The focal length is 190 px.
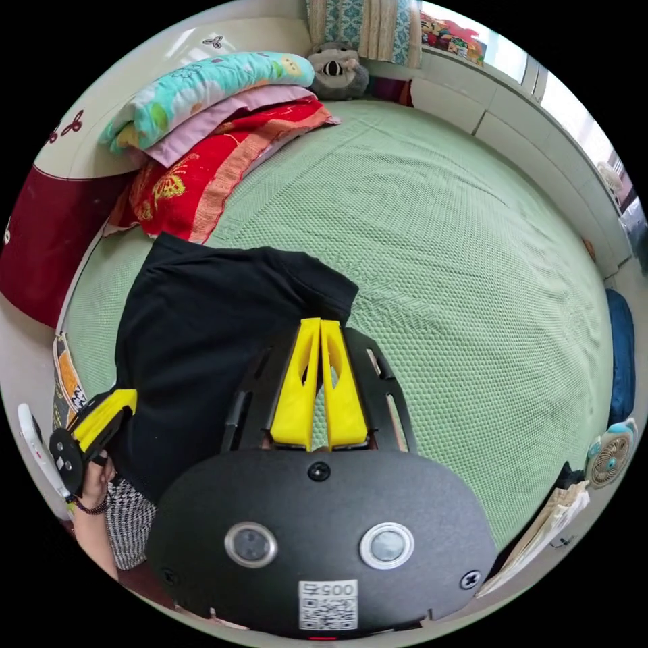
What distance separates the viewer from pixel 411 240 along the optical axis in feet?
0.793

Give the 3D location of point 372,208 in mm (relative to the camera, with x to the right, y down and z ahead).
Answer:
(75, -191, 263)

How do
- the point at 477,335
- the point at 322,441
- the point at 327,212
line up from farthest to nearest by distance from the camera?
the point at 327,212
the point at 477,335
the point at 322,441

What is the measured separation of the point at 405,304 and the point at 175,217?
40.8 centimetres

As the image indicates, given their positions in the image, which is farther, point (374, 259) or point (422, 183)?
point (422, 183)

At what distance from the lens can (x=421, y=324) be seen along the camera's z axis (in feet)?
0.683

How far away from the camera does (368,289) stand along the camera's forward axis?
0.221m

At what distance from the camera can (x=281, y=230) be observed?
254 mm

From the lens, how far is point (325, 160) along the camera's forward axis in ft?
1.014

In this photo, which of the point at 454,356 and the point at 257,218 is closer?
the point at 454,356

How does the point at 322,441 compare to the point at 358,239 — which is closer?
the point at 322,441

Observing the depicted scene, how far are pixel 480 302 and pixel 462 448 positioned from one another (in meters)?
0.199

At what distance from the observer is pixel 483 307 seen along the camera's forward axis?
0.699ft

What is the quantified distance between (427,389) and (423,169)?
0.459 m

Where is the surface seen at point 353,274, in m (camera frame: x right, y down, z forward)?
(0.034, -0.067, 0.227)

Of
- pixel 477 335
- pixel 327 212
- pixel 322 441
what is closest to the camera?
pixel 322 441

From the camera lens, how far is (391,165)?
30.3cm

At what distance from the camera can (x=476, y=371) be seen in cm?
19.2

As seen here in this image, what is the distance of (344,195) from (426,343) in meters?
0.268

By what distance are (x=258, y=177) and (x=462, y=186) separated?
17.93 inches

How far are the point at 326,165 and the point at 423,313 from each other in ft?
1.143

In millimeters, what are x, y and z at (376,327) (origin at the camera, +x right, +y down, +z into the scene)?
(57, -1, 209)

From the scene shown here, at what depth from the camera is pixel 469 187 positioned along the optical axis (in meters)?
0.296
